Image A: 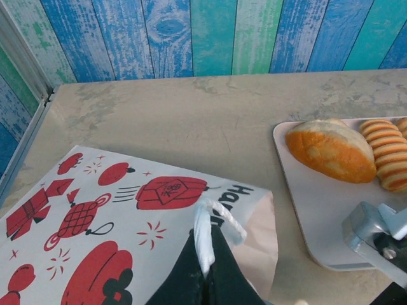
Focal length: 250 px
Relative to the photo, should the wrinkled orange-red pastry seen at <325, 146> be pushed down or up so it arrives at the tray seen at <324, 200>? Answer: down
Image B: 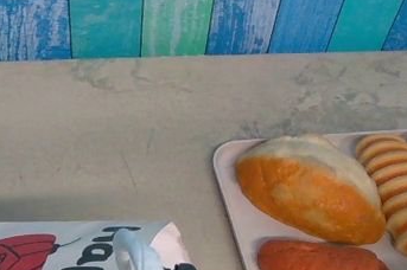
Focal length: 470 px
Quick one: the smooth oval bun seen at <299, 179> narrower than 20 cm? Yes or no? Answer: yes
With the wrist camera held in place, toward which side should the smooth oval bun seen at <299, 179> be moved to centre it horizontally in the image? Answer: left
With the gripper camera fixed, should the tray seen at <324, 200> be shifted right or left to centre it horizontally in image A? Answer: left
